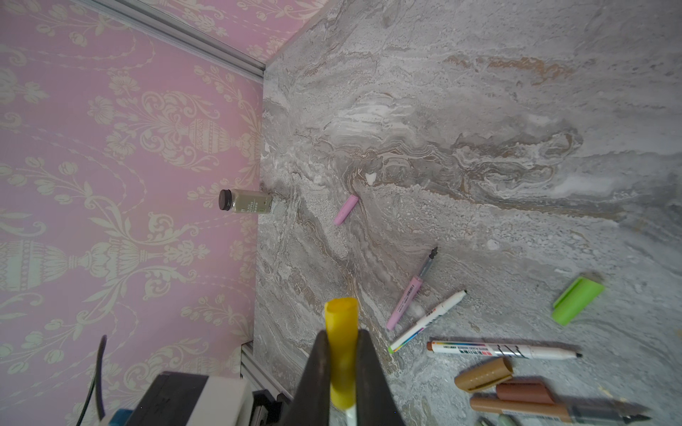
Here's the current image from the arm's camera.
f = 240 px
camera-to-yellow pen cap near (341, 324) distance = 8 centimetres
camera-to-pixel (272, 202) distance = 57 centimetres
camera-to-pink cap near (345, 210) distance = 38 centimetres
camera-to-pixel (342, 147) distance = 41 centimetres
camera-to-pixel (284, 238) distance = 53 centimetres
camera-to-pixel (495, 61) distance = 25 centimetres
depth diff pixel (466, 116) - pixel (552, 214) = 6 centimetres
